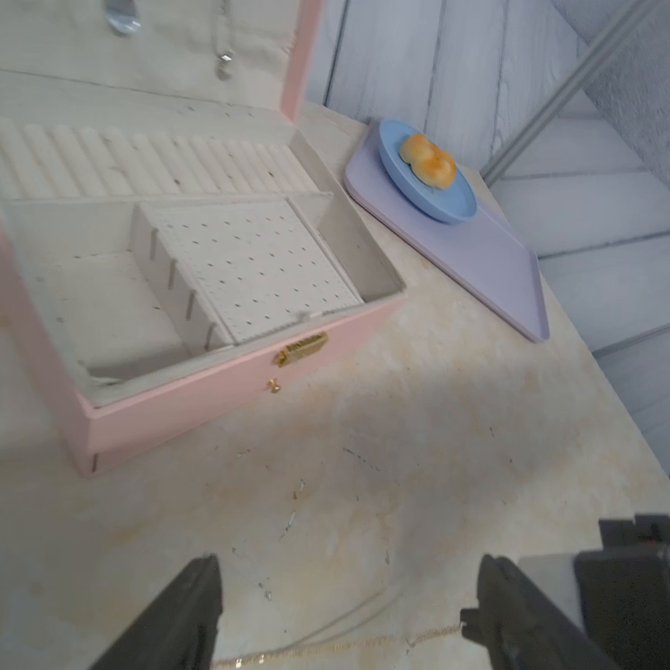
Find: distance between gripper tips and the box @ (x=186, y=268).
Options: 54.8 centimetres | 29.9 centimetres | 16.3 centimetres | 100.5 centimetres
16.3 centimetres
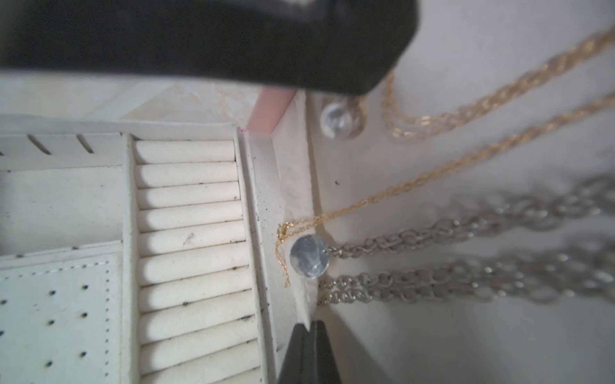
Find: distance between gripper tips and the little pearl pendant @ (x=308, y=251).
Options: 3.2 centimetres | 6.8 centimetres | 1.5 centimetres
3.2 centimetres
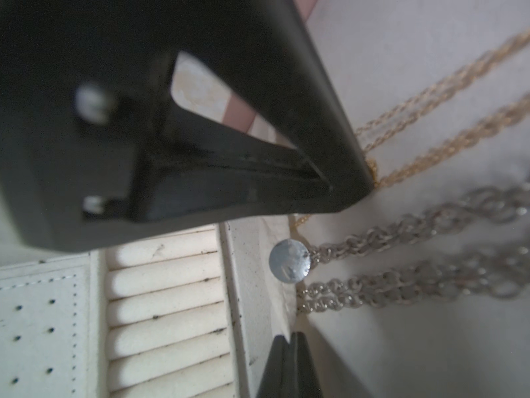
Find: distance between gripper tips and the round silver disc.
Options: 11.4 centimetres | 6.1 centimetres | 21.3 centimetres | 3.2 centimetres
3.2 centimetres
